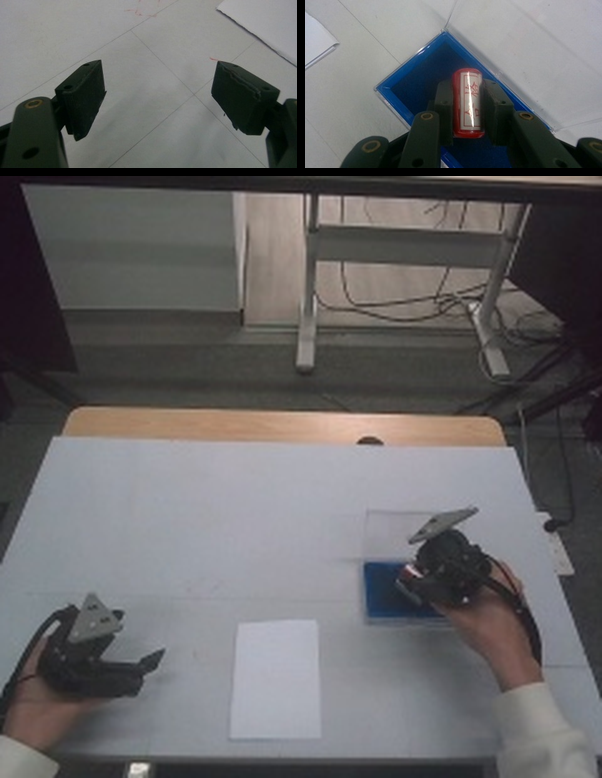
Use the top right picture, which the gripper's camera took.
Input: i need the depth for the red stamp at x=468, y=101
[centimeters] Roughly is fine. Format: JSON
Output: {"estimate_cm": 9}
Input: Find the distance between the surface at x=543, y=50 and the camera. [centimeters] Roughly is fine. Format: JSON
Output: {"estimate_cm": 17}
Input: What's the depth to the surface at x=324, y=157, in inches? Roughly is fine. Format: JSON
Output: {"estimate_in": 5}
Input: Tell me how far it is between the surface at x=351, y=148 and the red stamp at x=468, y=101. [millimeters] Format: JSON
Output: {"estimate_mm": 114}
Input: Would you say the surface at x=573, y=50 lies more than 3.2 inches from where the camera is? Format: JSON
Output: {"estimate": true}
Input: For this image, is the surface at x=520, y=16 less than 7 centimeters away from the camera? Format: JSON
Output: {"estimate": false}
